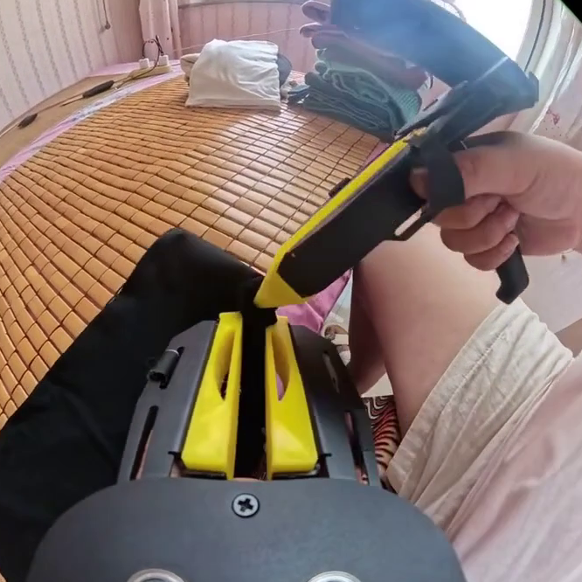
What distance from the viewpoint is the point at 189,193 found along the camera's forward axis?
326 mm

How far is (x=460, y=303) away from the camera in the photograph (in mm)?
207

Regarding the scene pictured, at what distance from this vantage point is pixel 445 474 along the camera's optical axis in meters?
0.13

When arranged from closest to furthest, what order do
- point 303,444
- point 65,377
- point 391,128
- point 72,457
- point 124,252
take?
point 303,444, point 72,457, point 65,377, point 124,252, point 391,128

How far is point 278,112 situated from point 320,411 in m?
0.65

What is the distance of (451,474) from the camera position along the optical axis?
129 millimetres

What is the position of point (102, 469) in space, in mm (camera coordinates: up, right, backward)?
(-158, -163, -137)

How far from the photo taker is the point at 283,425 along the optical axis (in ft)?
0.22

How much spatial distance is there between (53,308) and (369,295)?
410mm

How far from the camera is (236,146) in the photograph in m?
0.41

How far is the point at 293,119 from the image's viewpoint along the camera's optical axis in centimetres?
49.9

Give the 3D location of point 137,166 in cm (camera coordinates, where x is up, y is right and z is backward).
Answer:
(23.2, -26.5, -35.6)

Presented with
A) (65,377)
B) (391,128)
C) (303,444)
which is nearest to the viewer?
(303,444)

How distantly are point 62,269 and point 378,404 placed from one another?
448 mm

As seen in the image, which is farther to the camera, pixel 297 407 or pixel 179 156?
pixel 179 156

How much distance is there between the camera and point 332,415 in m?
0.07

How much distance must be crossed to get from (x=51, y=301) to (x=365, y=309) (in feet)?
1.39

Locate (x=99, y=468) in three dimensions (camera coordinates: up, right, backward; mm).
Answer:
(-158, -167, -136)

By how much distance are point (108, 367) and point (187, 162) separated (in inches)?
13.56

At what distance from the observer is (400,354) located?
0.25 metres

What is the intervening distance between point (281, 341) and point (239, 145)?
432mm

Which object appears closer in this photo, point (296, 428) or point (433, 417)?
point (296, 428)
